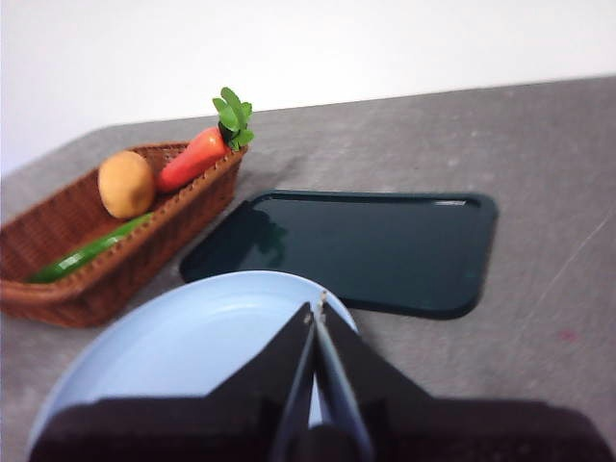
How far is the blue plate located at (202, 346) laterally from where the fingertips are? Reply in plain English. Roughly 8.3 cm to the left for the blue plate located at (202, 346).
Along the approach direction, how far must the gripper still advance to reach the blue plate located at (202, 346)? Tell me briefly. About 16.2 cm, forward only.
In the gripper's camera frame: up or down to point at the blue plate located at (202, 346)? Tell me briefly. Direction: down.
